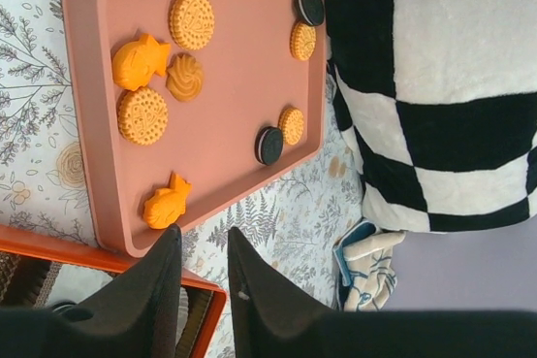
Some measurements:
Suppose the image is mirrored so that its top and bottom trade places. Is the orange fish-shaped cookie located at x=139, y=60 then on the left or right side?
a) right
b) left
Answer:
b) left
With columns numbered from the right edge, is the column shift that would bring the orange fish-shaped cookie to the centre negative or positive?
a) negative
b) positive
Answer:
a) negative
